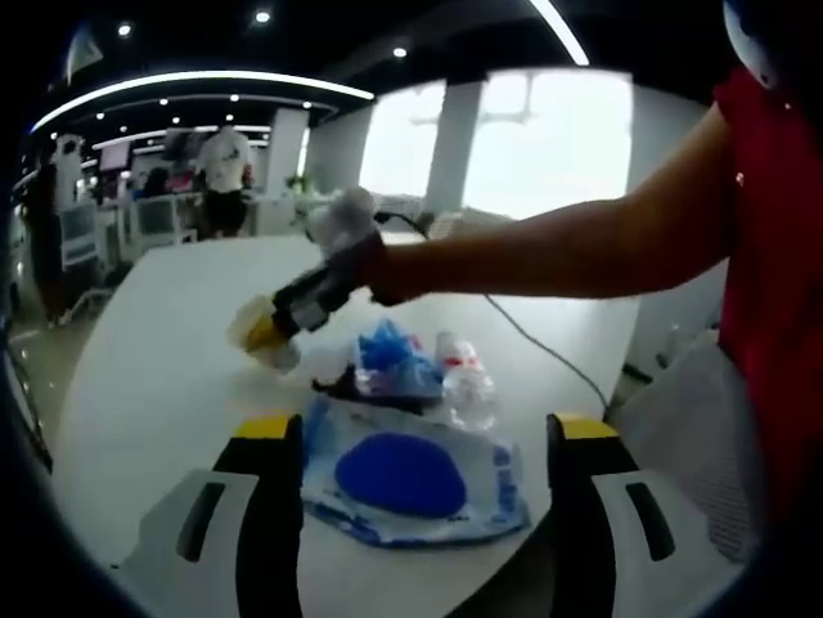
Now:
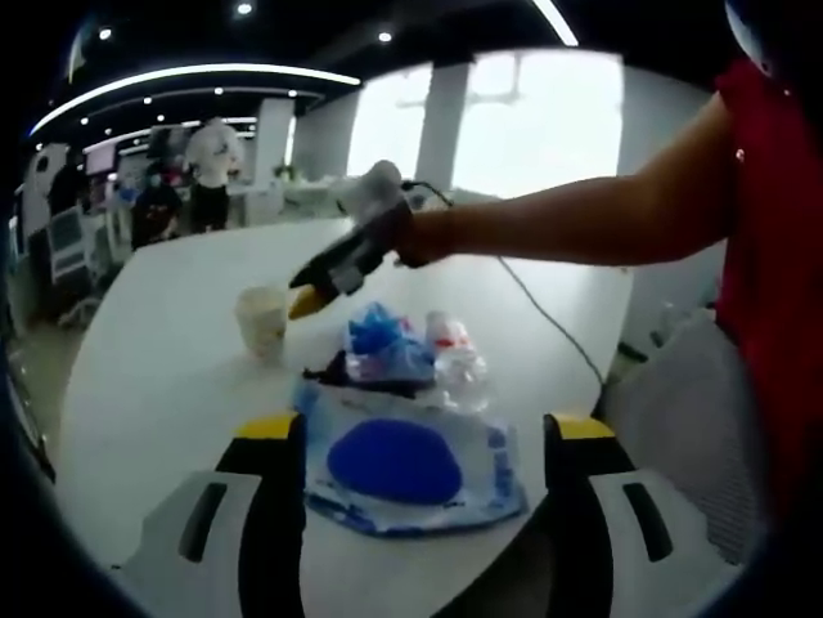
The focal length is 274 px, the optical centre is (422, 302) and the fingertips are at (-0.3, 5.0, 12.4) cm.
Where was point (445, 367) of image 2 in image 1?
[453, 386]
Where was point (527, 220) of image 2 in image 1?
[519, 248]
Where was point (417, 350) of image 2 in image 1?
[426, 368]
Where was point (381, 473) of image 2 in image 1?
[387, 485]
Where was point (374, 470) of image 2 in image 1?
[381, 483]
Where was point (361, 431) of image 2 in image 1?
[369, 445]
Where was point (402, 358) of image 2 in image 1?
[412, 375]
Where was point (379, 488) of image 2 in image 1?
[386, 500]
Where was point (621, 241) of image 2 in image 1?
[617, 265]
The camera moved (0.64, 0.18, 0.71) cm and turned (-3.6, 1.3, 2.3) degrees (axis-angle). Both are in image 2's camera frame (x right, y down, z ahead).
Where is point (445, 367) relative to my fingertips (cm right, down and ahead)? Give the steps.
Same point in image 1: (453, 386)
Lens distortion: small
Corrected for the turn = (453, 386) rotated by (3.6, -1.3, -2.3) degrees = (449, 366)
Shift in x = 449 - 445 = 4 px, too small to triangulate
Depth ≈ 29.4 cm
Right of the camera = (x - centre x) * depth / focal length = (445 - 422) * 29.4 / 274 = 2.5 cm
Down from the camera = (y - centre y) * depth / focal length = (367 - 302) * 29.4 / 274 = 7.0 cm
From the fingertips = (right, down, depth) - fingertips = (2.5, 7.0, 29.4) - (-0.3, 5.0, 12.4) = (2.8, 2.0, 17.0) cm
Would closing now pinch that exact spot? no
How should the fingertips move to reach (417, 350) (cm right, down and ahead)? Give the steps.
Same point in image 1: (426, 368)
Lens distortion: small
Corrected for the turn = (426, 368) rotated by (3.6, -1.3, -2.3) degrees = (422, 350)
Shift in x = 422 - 417 = 5 px, too small to triangulate
Depth ≈ 32.0 cm
Right of the camera = (x - centre x) * depth / focal length = (417 - 422) * 32.0 / 274 = -0.6 cm
Down from the camera = (y - centre y) * depth / focal length = (350 - 302) * 32.0 / 274 = 5.6 cm
From the fingertips = (right, down, depth) - fingertips = (-0.6, 5.6, 32.0) - (-0.3, 5.0, 12.4) = (-0.3, 0.6, 19.6) cm
Would closing now pinch that exact spot? no
